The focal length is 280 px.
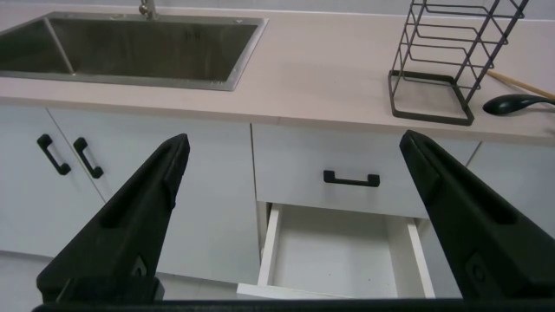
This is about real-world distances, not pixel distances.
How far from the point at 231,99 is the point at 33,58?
727 mm

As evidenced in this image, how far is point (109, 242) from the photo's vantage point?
0.074 m

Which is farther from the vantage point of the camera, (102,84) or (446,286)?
(446,286)

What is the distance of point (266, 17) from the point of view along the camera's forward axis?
0.830 meters

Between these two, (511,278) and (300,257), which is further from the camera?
(300,257)

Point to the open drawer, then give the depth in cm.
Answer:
(342, 251), 70.2 cm

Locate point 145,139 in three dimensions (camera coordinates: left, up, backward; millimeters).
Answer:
(242, 40, -518)

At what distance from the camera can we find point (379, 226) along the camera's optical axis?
2.457 feet

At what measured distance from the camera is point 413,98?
47.5 cm

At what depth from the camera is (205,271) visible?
0.834 metres

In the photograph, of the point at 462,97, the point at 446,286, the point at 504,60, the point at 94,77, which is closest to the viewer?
the point at 462,97

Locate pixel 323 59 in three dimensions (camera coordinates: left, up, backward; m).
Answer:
(-0.096, 0.217, -0.602)

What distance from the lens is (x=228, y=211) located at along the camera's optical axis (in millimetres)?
632

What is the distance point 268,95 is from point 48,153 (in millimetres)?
454

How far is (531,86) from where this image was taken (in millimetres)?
502

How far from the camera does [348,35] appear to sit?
708mm

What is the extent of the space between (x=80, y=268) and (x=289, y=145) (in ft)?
1.404

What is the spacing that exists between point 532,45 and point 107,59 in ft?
3.856
